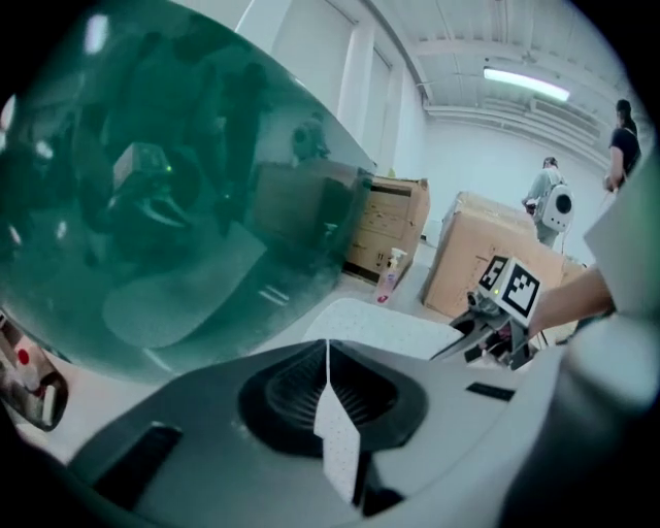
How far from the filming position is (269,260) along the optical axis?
274 mm

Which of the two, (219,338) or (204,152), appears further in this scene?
(219,338)

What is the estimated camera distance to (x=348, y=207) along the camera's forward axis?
1.472ft

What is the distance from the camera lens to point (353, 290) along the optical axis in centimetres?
70.8

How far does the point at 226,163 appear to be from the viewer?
140 millimetres

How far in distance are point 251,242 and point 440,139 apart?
11.650 ft

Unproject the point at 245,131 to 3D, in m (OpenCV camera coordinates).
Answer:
(-0.098, -0.155, 0.136)

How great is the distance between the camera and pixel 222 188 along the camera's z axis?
0.495ft

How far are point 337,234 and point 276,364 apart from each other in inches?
16.77

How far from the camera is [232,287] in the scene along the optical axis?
22.6cm

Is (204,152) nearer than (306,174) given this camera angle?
Yes

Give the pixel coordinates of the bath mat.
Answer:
(336, 439)

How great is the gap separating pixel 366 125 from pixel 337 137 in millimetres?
1608

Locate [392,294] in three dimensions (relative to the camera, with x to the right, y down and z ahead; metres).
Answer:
(0.304, 0.148, 0.722)

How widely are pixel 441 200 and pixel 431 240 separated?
83.0 centimetres

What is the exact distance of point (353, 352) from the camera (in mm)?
83

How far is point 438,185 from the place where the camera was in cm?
227.7

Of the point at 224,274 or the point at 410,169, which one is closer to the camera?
the point at 224,274
